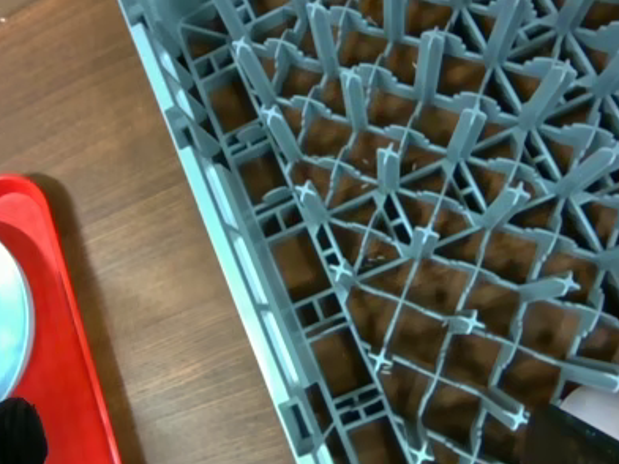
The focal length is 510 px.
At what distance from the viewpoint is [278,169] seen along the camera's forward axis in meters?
0.393

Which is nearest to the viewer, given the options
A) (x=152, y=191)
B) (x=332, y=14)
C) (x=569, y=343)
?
(x=569, y=343)

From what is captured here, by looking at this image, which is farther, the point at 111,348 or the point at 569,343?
the point at 111,348

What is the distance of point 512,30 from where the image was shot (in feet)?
1.112

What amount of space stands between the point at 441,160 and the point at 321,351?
159 mm

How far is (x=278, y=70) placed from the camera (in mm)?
391

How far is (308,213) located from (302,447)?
6.23 inches

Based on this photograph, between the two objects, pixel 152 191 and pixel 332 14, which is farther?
pixel 152 191

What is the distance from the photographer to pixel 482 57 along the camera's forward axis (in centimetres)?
36.9

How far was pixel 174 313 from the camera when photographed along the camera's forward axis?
0.398 metres

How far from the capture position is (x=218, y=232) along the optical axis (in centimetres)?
29.3

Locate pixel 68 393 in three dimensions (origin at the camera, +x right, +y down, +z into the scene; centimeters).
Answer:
(-19.4, 13.1, 39.9)

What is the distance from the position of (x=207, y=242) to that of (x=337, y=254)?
0.107 metres

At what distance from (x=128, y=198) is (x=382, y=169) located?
0.224m

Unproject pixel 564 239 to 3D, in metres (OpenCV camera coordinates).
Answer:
(0.161, 0.005, 0.334)

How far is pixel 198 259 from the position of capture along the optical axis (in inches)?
15.82

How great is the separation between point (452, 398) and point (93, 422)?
0.272m

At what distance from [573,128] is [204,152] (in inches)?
9.50

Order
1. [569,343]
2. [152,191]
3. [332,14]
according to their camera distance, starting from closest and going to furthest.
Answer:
[569,343]
[332,14]
[152,191]

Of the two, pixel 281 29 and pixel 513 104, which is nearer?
pixel 513 104

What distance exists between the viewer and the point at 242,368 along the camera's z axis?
38.2 centimetres

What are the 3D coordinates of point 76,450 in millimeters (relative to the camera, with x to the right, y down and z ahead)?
(-184, 173, 390)

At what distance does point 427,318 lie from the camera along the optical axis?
0.357 meters
